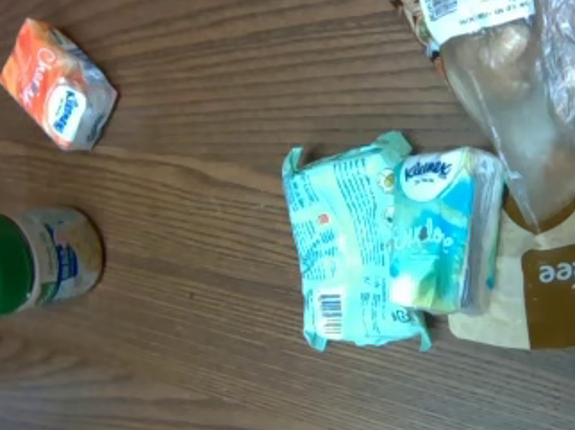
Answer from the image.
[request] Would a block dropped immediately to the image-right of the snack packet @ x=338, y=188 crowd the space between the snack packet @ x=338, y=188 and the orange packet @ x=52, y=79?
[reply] No
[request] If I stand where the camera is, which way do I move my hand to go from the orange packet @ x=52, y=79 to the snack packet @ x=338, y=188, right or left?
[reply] Right
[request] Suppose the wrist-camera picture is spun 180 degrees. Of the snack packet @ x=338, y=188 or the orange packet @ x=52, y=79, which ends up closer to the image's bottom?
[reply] The orange packet
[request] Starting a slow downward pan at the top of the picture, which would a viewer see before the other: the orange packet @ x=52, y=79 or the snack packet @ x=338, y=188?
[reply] The orange packet
